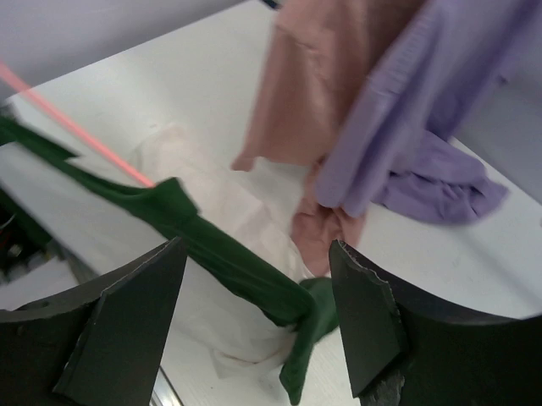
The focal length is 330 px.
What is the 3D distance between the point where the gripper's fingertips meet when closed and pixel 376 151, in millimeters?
281

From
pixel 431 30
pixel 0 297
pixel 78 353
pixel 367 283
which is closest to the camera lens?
pixel 78 353

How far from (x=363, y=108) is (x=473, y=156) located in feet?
1.49

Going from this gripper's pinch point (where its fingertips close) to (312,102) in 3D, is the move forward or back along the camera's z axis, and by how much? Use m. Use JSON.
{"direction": "forward", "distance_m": 0.235}

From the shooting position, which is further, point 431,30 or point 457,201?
point 457,201

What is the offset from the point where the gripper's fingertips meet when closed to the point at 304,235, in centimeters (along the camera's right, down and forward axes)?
(6.2, 3.0, 41.1)

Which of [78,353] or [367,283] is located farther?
[367,283]

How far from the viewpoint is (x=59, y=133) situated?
657 mm

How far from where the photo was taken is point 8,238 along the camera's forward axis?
53.9cm

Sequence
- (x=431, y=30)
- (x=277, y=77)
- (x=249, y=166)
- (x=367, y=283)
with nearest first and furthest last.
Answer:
(x=367, y=283) < (x=431, y=30) < (x=277, y=77) < (x=249, y=166)

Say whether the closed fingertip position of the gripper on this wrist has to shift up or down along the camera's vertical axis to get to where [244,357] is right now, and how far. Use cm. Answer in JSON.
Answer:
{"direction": "down", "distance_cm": 19.8}

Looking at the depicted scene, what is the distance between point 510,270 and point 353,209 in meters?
0.32

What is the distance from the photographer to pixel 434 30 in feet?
0.91

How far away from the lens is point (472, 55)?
51.7cm

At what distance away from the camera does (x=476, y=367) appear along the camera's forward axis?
0.05m

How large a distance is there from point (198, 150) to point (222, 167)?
62 mm

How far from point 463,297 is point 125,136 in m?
0.68

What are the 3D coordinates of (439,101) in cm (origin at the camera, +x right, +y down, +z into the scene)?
(30.4, -19.3, 59.2)

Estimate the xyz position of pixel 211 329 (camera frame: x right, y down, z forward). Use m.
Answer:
(-0.088, 0.179, 0.487)

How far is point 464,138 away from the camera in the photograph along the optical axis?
68.7 cm

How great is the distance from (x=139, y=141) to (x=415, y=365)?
0.68 metres

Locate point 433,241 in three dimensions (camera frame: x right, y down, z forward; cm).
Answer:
(28.2, 5.8, 57.4)

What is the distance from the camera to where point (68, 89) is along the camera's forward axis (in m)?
0.71

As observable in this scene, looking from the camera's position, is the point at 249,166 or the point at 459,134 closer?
the point at 249,166

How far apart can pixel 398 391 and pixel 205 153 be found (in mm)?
606

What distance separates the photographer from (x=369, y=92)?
0.33 meters

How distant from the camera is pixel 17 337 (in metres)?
0.05
